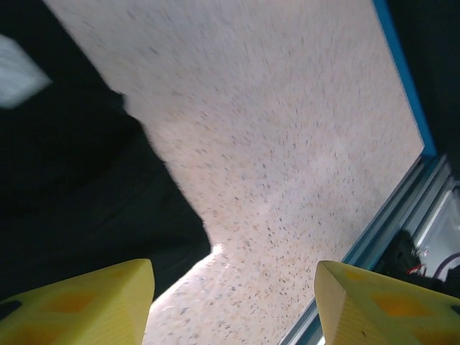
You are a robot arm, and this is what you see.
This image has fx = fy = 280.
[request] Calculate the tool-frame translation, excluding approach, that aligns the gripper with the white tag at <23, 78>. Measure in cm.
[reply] Left: 13.4 centimetres and up: 4.6 centimetres.
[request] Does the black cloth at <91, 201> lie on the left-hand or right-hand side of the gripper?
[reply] Left.
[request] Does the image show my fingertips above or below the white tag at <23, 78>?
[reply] Below.
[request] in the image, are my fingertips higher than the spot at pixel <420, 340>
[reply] Yes.
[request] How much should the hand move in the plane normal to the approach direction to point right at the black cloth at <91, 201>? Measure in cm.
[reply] Left: 9.5 centimetres and down: 2.9 centimetres.
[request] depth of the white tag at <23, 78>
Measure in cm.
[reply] Around 17.4 centimetres.
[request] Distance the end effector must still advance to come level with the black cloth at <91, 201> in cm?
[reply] Around 8.8 centimetres.
